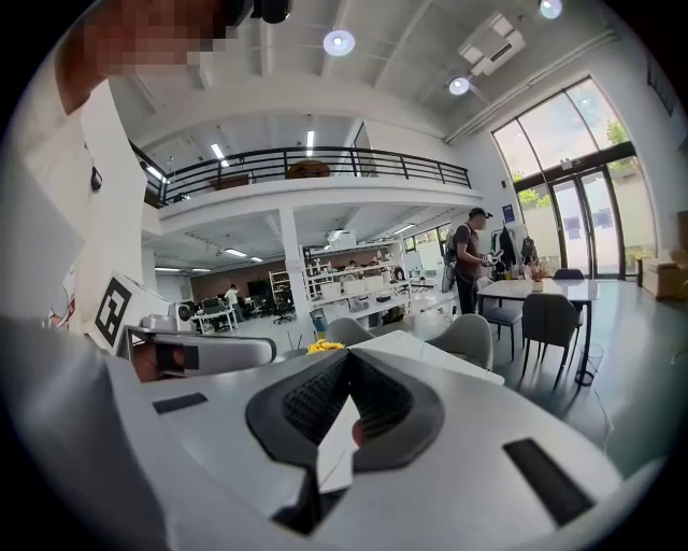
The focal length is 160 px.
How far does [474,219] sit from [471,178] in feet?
12.535

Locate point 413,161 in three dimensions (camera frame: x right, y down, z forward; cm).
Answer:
(165.3, -276.9, 348.4)

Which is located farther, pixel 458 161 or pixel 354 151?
pixel 458 161

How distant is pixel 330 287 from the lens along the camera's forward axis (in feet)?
9.125

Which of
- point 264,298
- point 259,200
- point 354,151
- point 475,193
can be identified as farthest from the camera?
point 264,298

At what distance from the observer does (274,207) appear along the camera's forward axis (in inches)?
95.19

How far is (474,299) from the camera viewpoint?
1749 millimetres

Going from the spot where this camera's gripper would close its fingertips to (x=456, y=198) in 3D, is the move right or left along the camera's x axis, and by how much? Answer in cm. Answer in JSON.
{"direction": "right", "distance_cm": 279.1}

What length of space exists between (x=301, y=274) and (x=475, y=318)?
226.4 centimetres

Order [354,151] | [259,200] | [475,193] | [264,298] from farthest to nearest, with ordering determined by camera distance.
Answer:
[264,298]
[475,193]
[354,151]
[259,200]

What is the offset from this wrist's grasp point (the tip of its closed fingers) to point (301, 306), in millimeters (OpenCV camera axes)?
(-714, 480, 2375)

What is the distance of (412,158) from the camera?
343.1 cm

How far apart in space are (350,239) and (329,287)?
36.84 inches

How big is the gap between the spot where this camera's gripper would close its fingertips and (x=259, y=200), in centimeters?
292.4

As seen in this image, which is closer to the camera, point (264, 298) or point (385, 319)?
point (385, 319)

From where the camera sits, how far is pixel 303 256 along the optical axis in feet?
8.500

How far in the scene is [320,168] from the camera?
2981 millimetres

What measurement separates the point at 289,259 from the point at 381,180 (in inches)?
88.61

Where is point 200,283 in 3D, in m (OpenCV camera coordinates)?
(-6.555, 0.507, 5.834)

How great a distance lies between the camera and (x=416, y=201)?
316.3cm

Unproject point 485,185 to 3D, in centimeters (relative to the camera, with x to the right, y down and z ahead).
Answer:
(393.5, -247.2, 350.9)

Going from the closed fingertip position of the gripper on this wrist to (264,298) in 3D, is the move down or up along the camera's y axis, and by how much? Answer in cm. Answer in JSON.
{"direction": "down", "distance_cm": 109.4}

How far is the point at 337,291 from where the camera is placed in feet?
9.187

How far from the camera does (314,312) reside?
8.063ft

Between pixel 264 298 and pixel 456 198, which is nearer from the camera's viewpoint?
pixel 456 198

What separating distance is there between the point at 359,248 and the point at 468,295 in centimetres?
185.4

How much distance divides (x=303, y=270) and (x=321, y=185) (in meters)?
1.464
